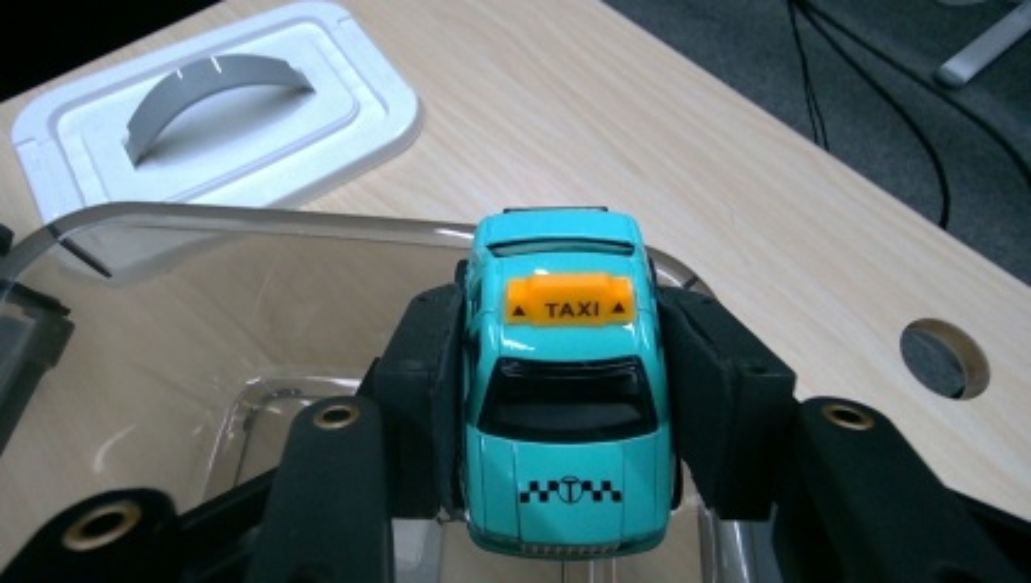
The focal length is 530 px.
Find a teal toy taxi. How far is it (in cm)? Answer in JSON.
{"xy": [567, 448], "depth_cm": 8.1}
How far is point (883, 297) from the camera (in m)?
0.324
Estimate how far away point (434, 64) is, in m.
0.401
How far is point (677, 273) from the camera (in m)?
0.173
